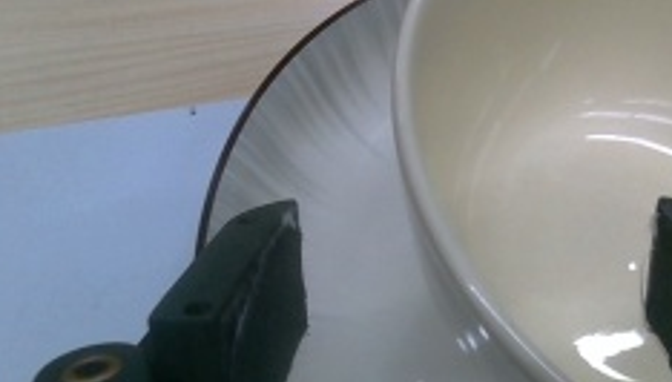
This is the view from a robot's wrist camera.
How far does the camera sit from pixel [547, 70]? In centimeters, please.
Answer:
12.0 centimeters.
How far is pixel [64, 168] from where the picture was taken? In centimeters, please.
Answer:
17.0 centimeters.
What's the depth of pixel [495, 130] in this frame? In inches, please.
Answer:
4.9 inches.
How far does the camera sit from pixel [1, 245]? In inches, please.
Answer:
6.3 inches.
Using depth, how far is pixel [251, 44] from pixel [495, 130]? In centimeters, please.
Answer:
12.0 centimeters.
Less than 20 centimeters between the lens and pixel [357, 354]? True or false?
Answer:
True.
